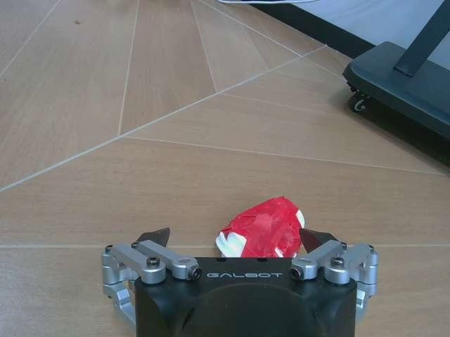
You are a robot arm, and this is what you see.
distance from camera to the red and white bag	0.241 m
